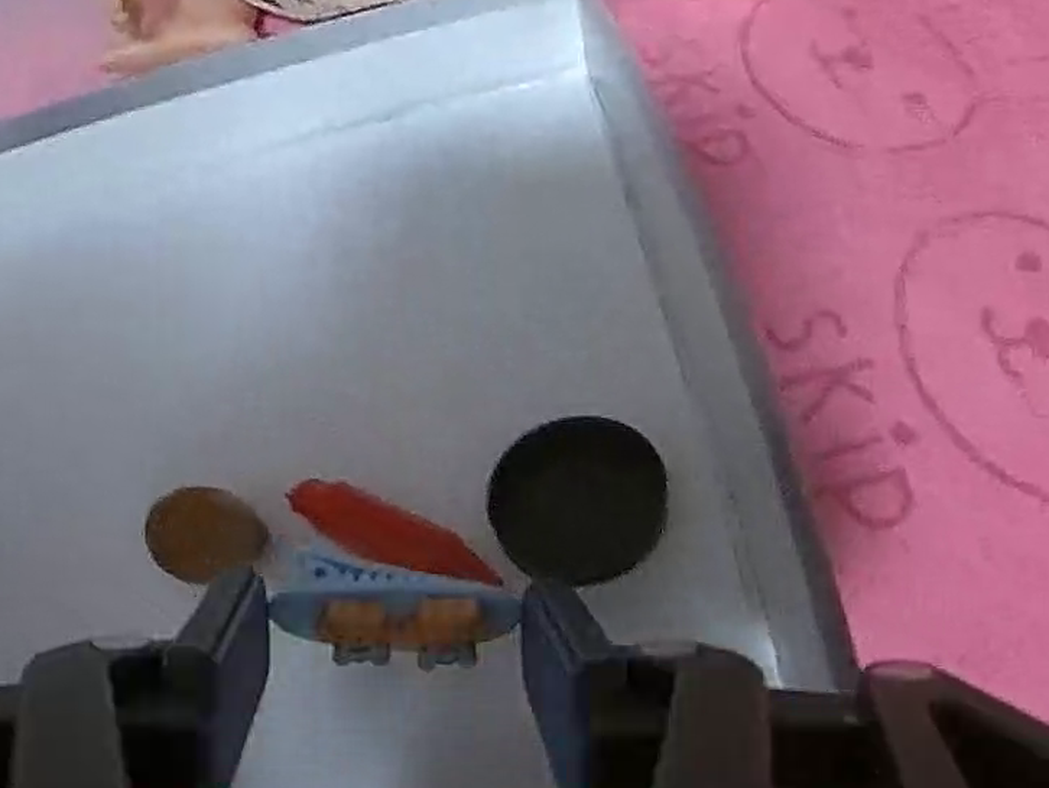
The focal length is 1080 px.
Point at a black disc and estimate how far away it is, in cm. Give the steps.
Pixel: (577, 498)
Edges: (487, 501), (666, 501)
Size in pixels = 666 - 487 = 179 px
Real size ≈ 3.3 cm
Distance = focal length · real size / size in pixels = 1080 · 3.3 / 179 = 19.9 cm
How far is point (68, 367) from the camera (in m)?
0.258
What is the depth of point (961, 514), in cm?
18.0
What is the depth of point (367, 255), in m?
0.256
